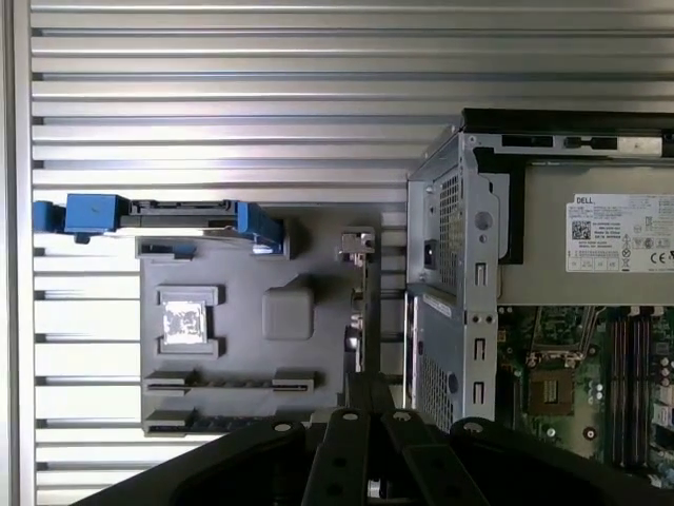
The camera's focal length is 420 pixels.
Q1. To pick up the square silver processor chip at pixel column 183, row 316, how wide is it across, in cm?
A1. roughly 4 centimeters

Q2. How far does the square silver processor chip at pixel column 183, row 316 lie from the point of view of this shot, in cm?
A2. roughly 36 centimeters

